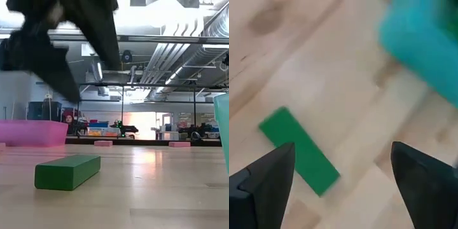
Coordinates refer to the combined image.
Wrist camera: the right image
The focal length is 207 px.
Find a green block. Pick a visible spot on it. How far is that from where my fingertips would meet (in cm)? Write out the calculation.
Where the fingertips would meet: pixel (345, 152), depth ≈ 11.0 cm
Green block: pixel (300, 149), depth ≈ 16.7 cm
Ahead = object depth - fingertip depth = 16.7 - 11.0 = 5.7 cm
Right of the fingertips ≈ -3.1 cm
Down from the fingertips ≈ 0.8 cm
Total distance = √(ahead² + right² + down²) = √(5.7² + (-3.1)² + 0.8²) = 6.5 cm
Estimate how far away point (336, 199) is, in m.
0.191
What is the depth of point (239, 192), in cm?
5.7
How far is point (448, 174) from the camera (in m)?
0.069
